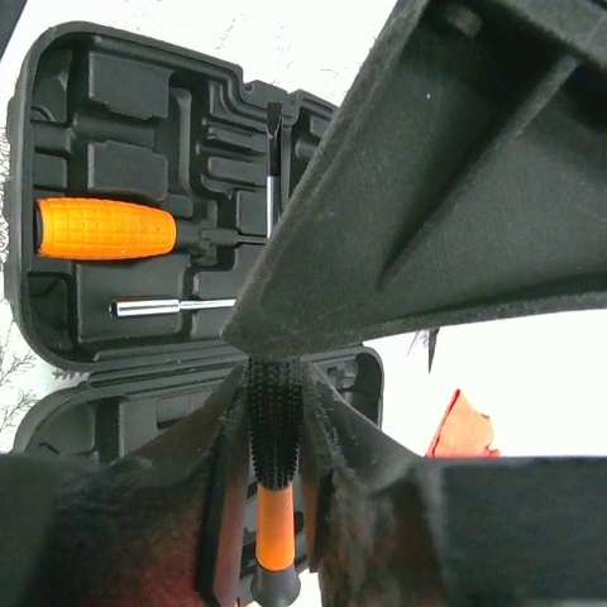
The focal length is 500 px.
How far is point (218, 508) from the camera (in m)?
0.059
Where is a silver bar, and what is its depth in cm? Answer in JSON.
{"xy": [171, 307], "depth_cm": 24.6}
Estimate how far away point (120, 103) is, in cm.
21.5
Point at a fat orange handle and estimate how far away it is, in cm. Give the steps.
Location: (105, 229)
Endpoints: (38, 229), (177, 229)
Size in pixels = 177 - 38 = 139 px
Physical size ≈ 6.2 cm
Distance = focal length * physical size / size in pixels = 500 * 6.2 / 139 = 22.3 cm
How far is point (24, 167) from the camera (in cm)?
18.4
